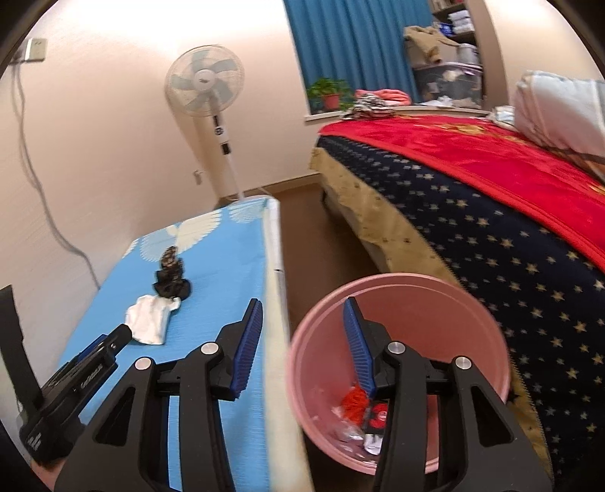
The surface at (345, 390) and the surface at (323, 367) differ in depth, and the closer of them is the surface at (323, 367).
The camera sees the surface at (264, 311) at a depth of 27.3 cm.
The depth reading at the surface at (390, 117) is 85.5 cm.
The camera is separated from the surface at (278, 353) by 22.6 cm.
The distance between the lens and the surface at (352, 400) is 35.8 cm.
